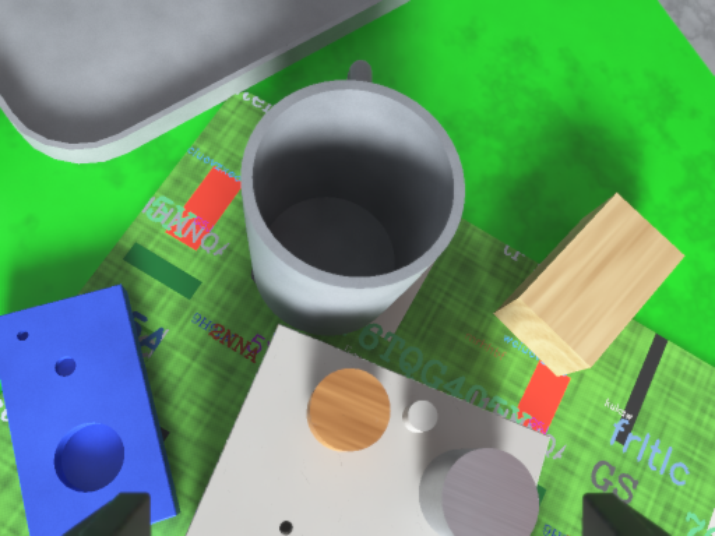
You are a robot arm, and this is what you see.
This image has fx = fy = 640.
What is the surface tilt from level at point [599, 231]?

0 degrees.

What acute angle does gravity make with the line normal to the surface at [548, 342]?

90 degrees.

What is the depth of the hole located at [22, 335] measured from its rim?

4 mm.

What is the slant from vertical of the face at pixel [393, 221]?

2 degrees.

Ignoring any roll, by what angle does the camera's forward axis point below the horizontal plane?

72 degrees.

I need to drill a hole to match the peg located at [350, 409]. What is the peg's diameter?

32 mm.

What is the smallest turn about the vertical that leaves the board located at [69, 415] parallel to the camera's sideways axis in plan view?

72 degrees.

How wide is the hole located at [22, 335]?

5 mm.

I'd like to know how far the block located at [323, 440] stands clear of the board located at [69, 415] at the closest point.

10 mm.

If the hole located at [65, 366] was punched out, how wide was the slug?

9 mm.

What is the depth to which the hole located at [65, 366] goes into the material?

4 mm.

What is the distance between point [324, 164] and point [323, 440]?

140 mm.

